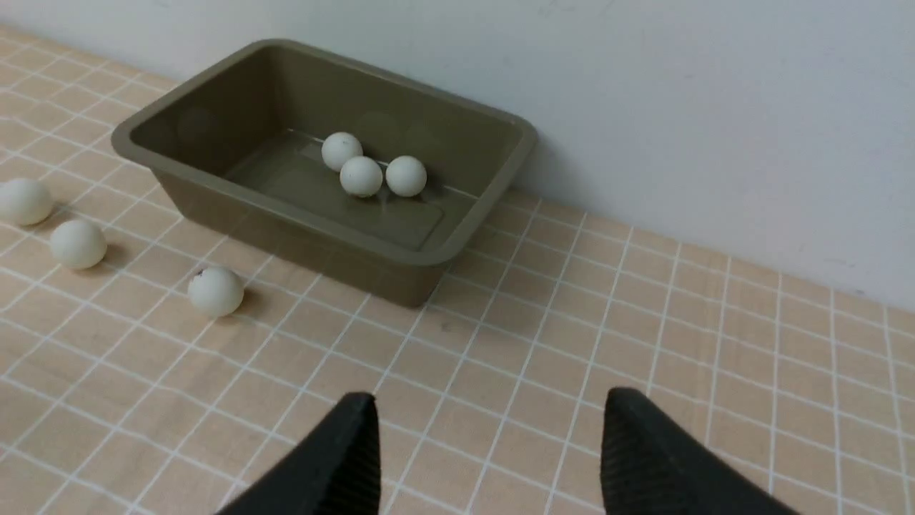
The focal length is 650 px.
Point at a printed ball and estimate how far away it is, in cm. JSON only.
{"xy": [77, 238], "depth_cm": 52.5}
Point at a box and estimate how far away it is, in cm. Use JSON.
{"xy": [226, 136], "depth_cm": 62.9}
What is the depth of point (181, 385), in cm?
47.5
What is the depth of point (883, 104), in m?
0.503
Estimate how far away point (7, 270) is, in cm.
53.8
